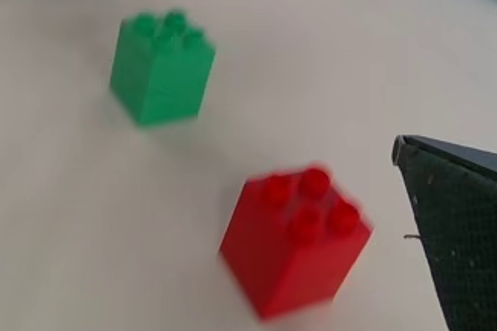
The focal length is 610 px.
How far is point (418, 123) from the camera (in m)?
0.327
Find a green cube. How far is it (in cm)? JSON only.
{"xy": [164, 55], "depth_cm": 25.6}
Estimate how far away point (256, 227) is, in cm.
20.3
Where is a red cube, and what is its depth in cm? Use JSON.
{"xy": [293, 241], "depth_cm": 18.9}
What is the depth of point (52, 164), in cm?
24.5
